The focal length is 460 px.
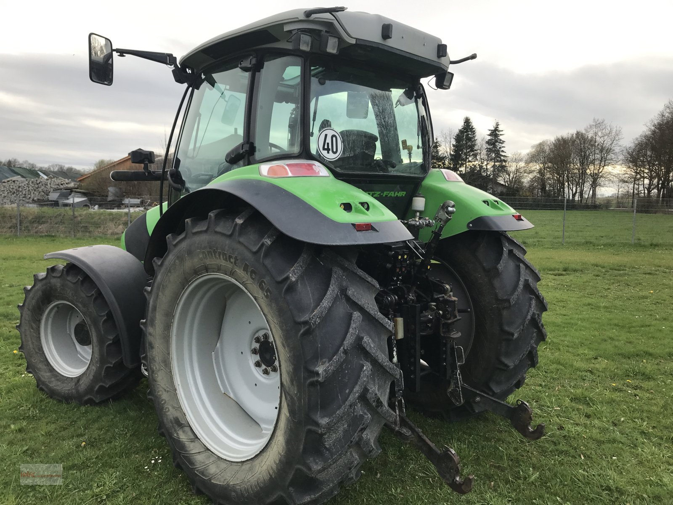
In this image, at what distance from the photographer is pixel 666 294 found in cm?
759

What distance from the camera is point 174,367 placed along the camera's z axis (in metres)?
2.53

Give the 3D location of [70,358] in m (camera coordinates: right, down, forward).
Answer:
(-2.10, 0.83, 3.62)

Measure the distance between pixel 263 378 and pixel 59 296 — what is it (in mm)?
1889

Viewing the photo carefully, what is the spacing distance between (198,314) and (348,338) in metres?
1.06

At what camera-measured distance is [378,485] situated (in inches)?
97.9

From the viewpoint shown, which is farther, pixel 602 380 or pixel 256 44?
pixel 602 380

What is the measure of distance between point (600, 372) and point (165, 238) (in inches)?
156

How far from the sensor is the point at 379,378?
197cm

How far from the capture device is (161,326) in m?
2.51

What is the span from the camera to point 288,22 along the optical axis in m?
2.37

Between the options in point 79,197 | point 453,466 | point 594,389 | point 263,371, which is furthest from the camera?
point 79,197

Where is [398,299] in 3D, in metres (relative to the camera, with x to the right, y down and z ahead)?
(0.35, 0.27, 2.58)

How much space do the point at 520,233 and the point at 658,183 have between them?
27226 mm

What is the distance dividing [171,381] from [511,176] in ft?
167

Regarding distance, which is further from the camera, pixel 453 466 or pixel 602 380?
pixel 602 380

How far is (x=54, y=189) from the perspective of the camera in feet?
115

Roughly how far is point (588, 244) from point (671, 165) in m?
27.5

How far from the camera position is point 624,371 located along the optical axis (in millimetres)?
4258

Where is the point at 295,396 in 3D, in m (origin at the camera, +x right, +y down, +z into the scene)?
(-0.17, 0.60, 1.90)

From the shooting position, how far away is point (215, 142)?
3041mm

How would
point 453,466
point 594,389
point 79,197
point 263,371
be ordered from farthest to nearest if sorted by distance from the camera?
point 79,197 → point 594,389 → point 263,371 → point 453,466

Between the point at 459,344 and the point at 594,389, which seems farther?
the point at 594,389
